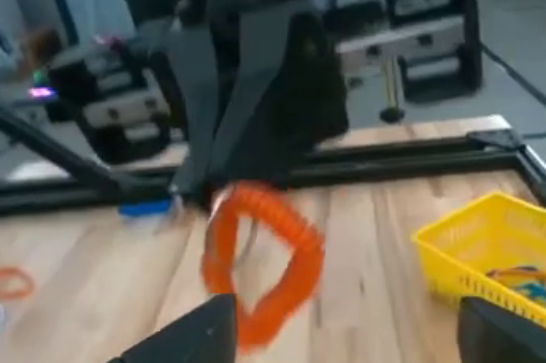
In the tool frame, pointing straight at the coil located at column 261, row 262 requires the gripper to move down.
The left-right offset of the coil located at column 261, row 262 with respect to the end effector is 5.9 centimeters left.
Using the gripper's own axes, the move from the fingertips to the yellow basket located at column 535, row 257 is 19.0 centimeters right, 13.0 centimeters down and 31.9 centimeters forward.
